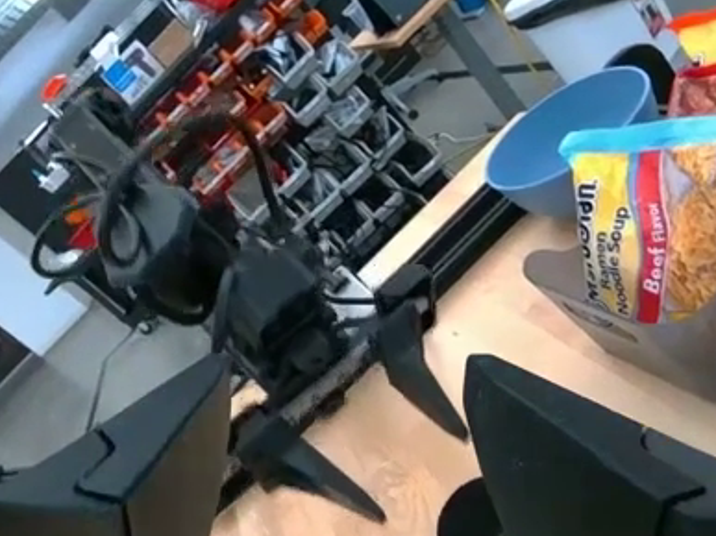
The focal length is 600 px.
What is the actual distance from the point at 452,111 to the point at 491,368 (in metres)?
3.54

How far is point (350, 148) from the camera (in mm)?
2261

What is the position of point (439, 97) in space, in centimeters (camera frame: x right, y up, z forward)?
(48.9, 106.4, 381.8)

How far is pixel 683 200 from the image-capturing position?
1.125 feet

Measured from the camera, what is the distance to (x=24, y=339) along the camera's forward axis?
191.63 inches

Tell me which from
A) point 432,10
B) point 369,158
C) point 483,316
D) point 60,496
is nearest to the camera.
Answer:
point 60,496

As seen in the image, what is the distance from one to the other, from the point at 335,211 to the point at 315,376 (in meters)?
1.95

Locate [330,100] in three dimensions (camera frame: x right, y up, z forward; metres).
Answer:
(-0.107, 0.599, 2.153)

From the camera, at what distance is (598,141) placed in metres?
0.40

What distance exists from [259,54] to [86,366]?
3350 mm

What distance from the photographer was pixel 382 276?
730 millimetres

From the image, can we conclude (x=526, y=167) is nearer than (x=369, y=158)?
Yes

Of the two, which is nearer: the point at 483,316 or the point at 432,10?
the point at 483,316

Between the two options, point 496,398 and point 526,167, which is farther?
point 526,167

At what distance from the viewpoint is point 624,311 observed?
1.276ft

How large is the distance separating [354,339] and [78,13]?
5.07 m

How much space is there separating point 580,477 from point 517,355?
1.414 feet

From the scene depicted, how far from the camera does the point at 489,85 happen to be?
2.59 meters

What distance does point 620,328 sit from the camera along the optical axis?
1.176 ft

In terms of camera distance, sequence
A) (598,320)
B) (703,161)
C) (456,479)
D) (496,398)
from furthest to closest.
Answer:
1. (456,479)
2. (598,320)
3. (703,161)
4. (496,398)

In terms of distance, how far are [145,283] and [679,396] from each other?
32.1 centimetres

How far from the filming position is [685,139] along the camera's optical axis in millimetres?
347

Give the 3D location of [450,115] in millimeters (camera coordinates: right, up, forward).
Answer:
(505, 859, 3463)
